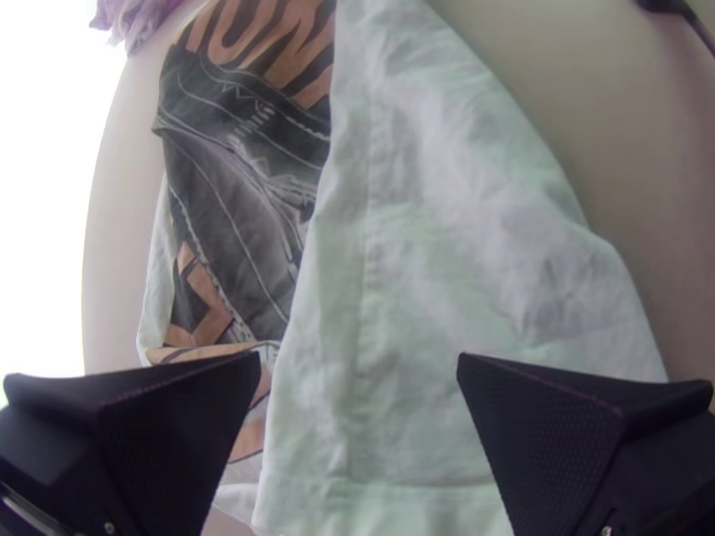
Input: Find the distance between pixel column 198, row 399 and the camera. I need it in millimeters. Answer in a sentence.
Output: Its depth is about 71 millimetres.
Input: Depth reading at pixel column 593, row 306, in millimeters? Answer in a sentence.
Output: Its depth is about 124 millimetres.
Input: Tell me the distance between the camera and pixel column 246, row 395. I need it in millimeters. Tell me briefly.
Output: Approximately 99 millimetres.
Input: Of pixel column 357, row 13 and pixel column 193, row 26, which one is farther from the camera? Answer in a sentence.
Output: My answer is pixel column 193, row 26.
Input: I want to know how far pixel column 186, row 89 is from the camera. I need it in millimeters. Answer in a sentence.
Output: I'd estimate 229 millimetres.
